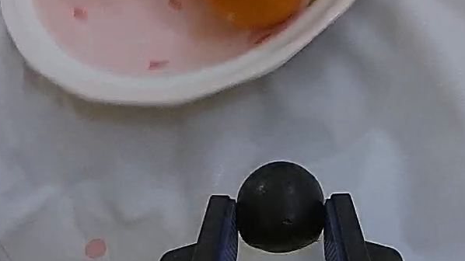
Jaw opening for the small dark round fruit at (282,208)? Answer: Approximately 0.9 inches.
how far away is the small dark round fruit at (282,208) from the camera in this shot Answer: Approximately 4.6 inches.
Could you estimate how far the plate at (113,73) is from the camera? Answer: Approximately 7.4 inches.
